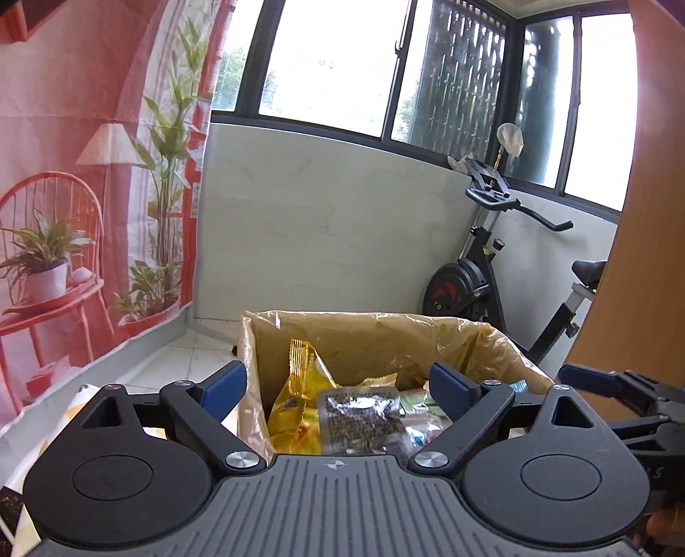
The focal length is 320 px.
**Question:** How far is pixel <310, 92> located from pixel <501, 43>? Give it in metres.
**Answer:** 1.17 m

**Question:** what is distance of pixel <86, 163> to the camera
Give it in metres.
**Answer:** 0.57 m

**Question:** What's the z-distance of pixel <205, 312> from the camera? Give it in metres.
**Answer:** 1.46 m

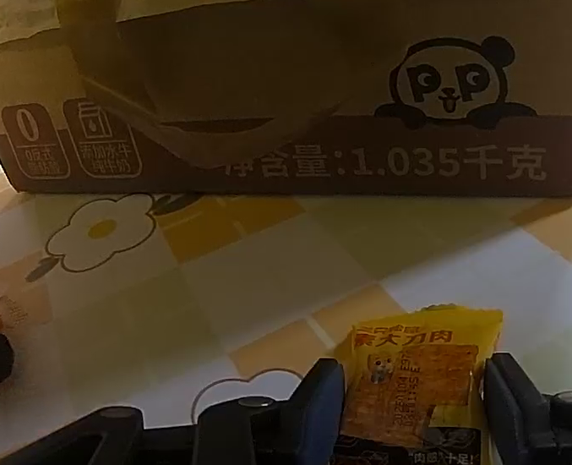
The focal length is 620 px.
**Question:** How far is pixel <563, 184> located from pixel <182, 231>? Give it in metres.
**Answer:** 0.15 m

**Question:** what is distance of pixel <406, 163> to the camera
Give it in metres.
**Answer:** 0.23 m

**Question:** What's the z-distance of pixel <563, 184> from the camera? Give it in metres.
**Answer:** 0.21 m

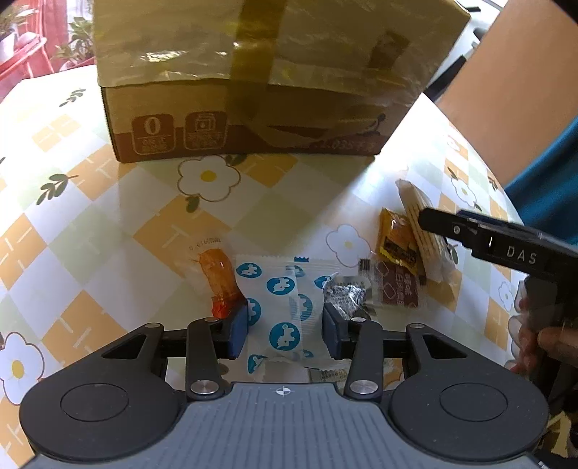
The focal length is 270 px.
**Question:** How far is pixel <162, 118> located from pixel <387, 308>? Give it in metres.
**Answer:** 0.21 m

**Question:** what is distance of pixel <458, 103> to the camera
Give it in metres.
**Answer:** 0.49 m

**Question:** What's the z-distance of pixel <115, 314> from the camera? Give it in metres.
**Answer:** 0.13 m

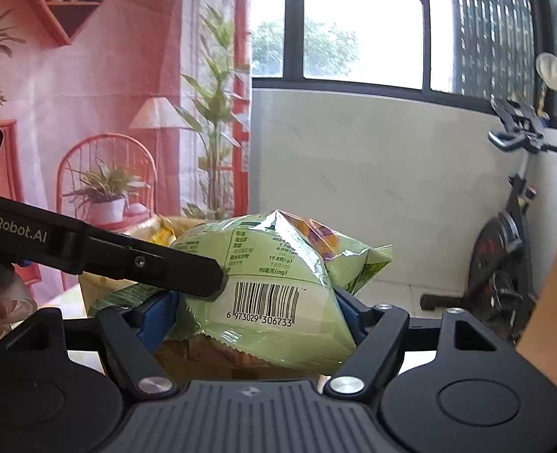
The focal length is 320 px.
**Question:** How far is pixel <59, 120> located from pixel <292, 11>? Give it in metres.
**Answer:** 1.26 m

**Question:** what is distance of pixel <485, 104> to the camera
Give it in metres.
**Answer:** 1.27 m

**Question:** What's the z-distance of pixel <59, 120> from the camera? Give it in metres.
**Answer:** 0.82 m

